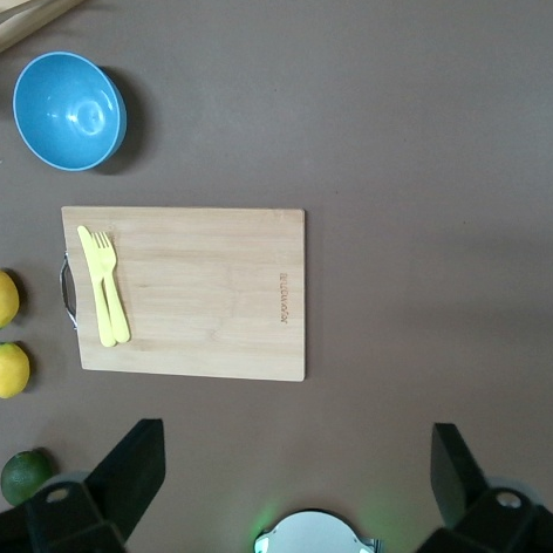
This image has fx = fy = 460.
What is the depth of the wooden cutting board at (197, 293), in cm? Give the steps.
Real size ≈ 32.1 cm
Opposite edges: (76, 292), (304, 295)
Apparent size = √((304 − 76)² + (295 − 292)²) = 228 px
Distance = focal length × real size ÷ apparent size = 460 × 32.1 ÷ 228 = 64.8 cm
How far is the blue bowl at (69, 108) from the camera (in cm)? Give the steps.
Real size ≈ 13.1 cm
Opposite edges: (30, 149), (105, 74)
Apparent size = √((105 − 30)² + (149 − 74)²) = 106 px
Distance = focal length × real size ÷ apparent size = 460 × 13.1 ÷ 106 = 56.8 cm
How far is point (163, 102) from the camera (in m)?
0.577
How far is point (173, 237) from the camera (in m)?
0.603
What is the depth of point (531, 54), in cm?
53.0
